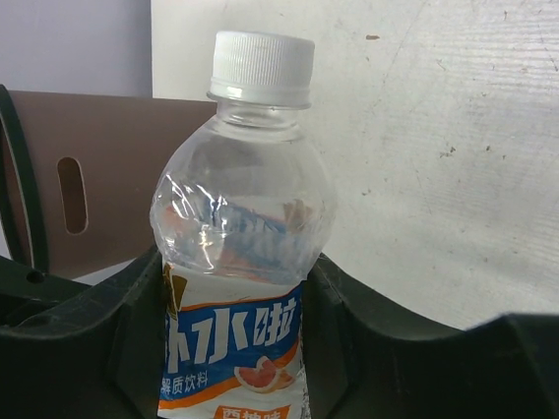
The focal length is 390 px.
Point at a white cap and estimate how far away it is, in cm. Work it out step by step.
Position in the image: (261, 69)
Edge pixels: (214, 63), (311, 74)
Size in pixels = √((311 − 214)² + (74 − 63)²) = 98 px
Real size ≈ 2.9 cm
Distance = focal length × real size ÷ size in pixels = 390 × 2.9 ÷ 98 = 11.5 cm
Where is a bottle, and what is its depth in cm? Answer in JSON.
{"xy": [243, 205], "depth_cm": 10.5}
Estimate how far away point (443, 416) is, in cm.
4.4
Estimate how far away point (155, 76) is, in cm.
60.6
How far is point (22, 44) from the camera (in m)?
0.531
